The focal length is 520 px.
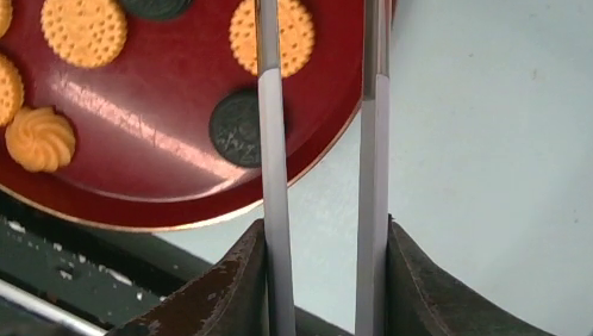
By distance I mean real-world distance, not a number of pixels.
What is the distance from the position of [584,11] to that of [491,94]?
0.067 metres

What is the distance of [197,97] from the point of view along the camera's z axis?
315 mm

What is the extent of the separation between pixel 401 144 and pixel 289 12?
0.103 metres

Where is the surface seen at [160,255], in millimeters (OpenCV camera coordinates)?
(-96, 62, 372)

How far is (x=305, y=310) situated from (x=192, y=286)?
0.272m

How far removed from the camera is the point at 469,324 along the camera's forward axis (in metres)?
0.075

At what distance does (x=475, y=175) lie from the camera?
0.313 m

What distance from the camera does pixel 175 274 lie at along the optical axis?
0.375 metres

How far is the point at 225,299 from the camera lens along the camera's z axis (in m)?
0.090

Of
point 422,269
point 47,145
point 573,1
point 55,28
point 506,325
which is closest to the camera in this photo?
point 506,325

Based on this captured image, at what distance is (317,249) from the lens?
0.341 metres

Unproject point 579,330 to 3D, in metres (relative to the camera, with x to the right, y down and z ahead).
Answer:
(0.194, 0.112, 0.337)

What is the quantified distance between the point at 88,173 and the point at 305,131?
0.470ft

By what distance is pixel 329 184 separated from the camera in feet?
1.069

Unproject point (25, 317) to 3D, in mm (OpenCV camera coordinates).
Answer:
(-193, 107, 378)

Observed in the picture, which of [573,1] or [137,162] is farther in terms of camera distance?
[137,162]

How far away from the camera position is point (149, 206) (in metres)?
0.334

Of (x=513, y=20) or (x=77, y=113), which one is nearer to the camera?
(x=513, y=20)

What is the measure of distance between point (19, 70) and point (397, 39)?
22.8cm

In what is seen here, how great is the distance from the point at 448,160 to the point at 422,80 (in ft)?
0.172

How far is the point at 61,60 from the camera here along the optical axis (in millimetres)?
317

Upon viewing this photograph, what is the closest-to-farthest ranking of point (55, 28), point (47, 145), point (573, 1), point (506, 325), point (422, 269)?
point (506, 325) < point (422, 269) < point (573, 1) < point (55, 28) < point (47, 145)

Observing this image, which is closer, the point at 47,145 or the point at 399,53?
the point at 399,53
